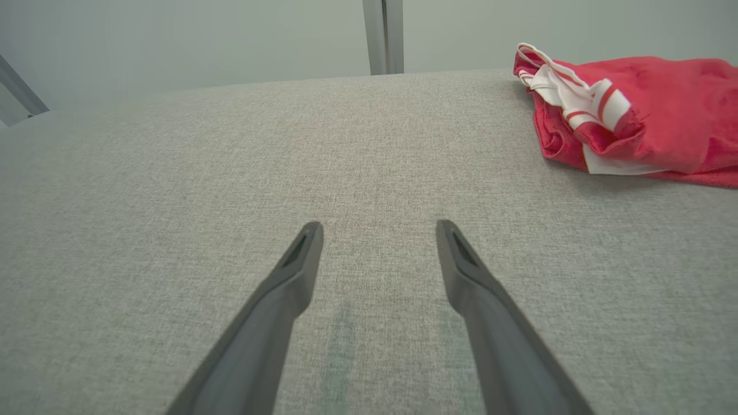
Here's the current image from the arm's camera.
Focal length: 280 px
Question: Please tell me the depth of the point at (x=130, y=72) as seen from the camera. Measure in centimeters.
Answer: 69.2 cm.

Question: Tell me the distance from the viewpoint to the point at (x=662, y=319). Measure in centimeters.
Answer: 12.2 cm.

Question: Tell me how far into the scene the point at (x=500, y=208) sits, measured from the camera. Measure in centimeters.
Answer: 17.0 cm.

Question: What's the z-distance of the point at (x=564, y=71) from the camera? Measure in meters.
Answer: 0.207 m.

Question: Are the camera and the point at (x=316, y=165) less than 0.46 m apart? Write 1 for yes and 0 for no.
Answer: 1

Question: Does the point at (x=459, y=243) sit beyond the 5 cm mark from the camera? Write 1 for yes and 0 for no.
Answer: 1

